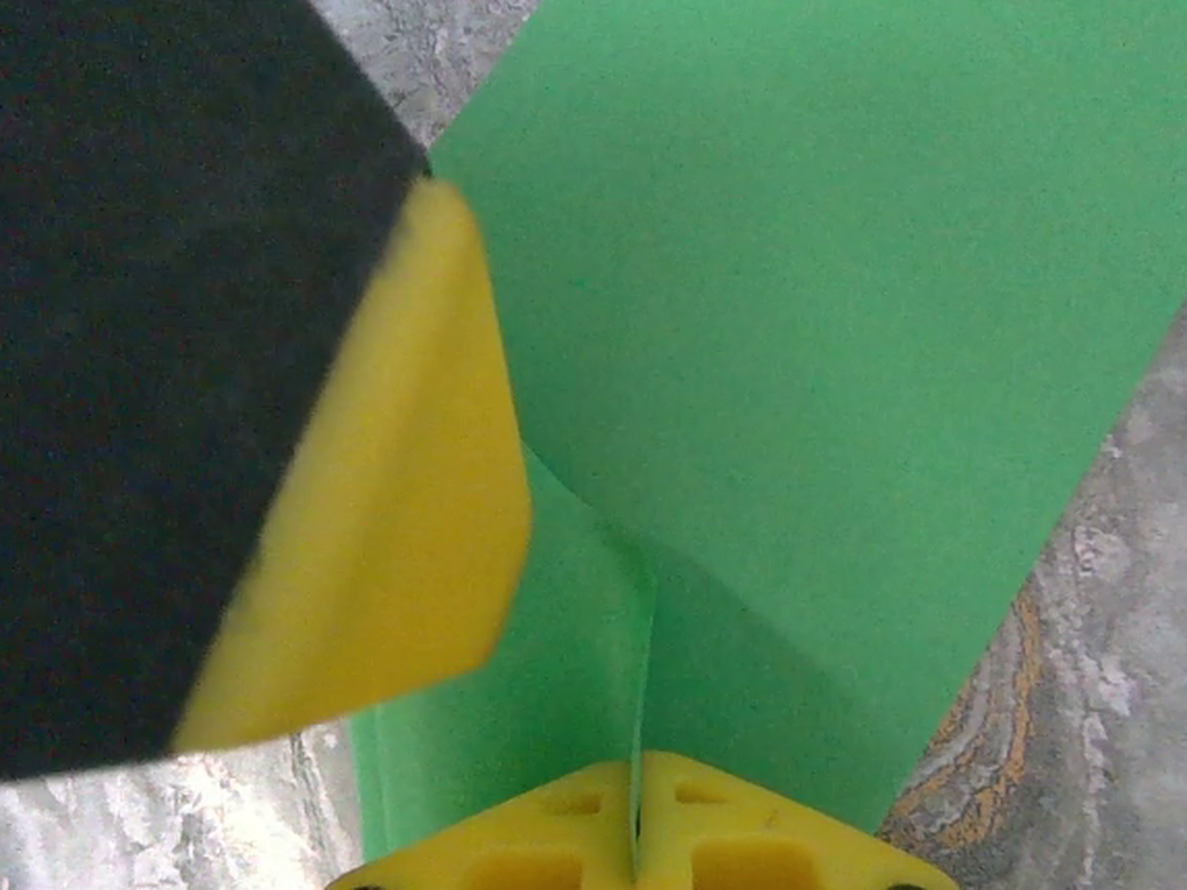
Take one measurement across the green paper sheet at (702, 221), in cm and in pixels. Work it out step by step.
Actual size ~ 9.8 cm
Opposite edges: (480, 93), (1096, 447)
Size in pixels = sqrt((1096 - 480)**2 + (447 - 93)**2) = 710 px
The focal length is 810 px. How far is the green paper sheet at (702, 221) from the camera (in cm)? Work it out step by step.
Distance = focal length * actual size / size in pixels = 810 * 9.8 / 710 = 11.2 cm
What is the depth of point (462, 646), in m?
0.066
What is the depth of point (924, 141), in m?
0.108
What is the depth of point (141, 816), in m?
0.104
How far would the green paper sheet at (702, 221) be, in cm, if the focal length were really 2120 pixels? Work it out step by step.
Distance = focal length * actual size / size in pixels = 2120 * 9.8 / 710 = 29.3 cm
